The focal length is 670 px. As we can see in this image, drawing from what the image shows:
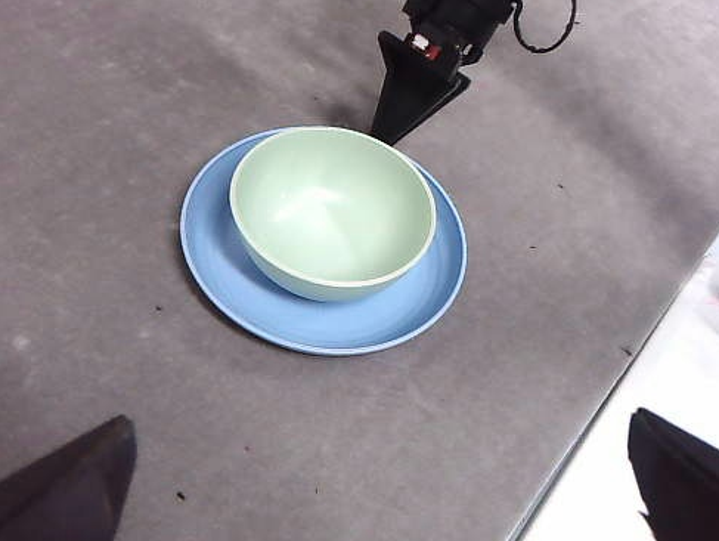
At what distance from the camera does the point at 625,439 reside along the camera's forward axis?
446mm

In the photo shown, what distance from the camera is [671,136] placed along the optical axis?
2.128 feet

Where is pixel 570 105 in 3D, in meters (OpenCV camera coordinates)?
(0.206, -0.161, 0.648)

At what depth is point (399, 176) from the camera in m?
0.483

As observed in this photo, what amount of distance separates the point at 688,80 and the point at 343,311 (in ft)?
1.643

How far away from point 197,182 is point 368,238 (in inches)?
5.02

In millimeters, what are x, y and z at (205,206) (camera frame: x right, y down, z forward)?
(-108, -45, 475)

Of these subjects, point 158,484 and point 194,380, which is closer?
point 158,484

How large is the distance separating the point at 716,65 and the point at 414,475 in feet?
1.997

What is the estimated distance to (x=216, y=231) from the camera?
1.545ft

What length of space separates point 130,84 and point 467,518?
0.419m

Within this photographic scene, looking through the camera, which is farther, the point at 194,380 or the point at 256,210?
the point at 256,210

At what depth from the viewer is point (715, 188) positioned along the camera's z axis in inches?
24.24

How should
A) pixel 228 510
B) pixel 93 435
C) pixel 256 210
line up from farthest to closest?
pixel 256 210
pixel 228 510
pixel 93 435

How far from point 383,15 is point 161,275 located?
37.7 centimetres

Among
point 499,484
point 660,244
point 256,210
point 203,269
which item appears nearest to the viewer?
point 499,484

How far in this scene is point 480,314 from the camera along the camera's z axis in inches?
19.07

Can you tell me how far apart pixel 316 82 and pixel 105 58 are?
17.5 centimetres

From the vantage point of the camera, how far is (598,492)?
1.379ft

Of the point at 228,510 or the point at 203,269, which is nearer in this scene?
the point at 228,510

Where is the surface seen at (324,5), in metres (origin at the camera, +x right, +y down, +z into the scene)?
(-0.035, -0.263, 0.668)

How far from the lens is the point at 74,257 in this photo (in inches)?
17.70

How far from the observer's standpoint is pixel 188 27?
60.9 centimetres
